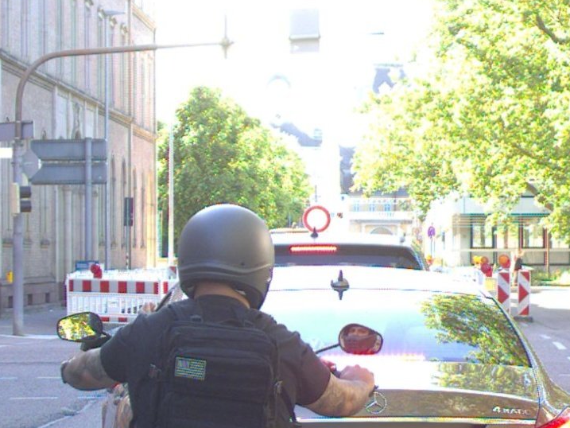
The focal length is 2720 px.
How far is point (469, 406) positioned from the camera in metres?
9.72

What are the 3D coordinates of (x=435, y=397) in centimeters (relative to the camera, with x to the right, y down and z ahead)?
(54, 65, 977)

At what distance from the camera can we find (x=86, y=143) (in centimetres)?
6508

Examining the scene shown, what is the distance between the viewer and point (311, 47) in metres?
52.0

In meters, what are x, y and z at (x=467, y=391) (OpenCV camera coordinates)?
(0.66, 0.64, 9.86)

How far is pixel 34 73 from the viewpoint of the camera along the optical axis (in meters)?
63.2

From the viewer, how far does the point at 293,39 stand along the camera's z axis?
5205 cm

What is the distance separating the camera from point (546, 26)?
261 ft

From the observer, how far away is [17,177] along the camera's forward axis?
201 feet

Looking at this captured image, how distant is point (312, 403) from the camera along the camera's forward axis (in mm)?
7334

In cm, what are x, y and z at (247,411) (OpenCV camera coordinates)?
(-10, 51, 706)

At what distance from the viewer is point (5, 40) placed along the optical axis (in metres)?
60.8
